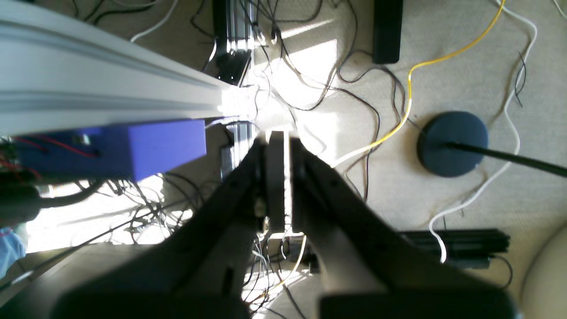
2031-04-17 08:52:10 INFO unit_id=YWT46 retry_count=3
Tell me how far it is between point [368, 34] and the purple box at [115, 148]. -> around 31.5 inches
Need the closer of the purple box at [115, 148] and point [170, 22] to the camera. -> the purple box at [115, 148]
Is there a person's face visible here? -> No, there isn't.
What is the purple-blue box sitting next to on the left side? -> It is right beside the long pale panel, just below it in the view.
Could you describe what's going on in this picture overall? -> It's a view of a cluttered grey surface strewn with thin, tangled wires, with a dark gripper-like shape blurred in the lower middle. A long pale panel and a purple-blue box are on the left, and a round dark blue base with a black rod is on the right. Bright patches of light fall across the middle and the lower left.
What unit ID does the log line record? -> YWT46
